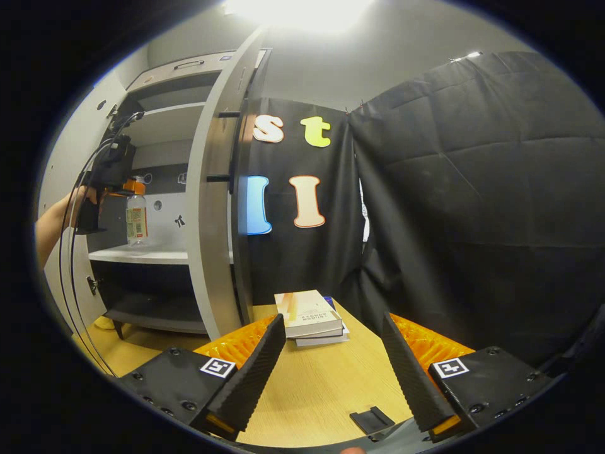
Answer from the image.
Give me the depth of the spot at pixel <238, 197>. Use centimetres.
43.8 centimetres
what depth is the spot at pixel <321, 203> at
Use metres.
1.007 metres
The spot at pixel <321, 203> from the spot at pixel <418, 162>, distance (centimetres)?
52.2 centimetres
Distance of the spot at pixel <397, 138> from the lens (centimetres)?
78.1 centimetres
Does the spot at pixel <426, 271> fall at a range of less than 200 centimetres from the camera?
yes
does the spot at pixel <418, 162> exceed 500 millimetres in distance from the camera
yes
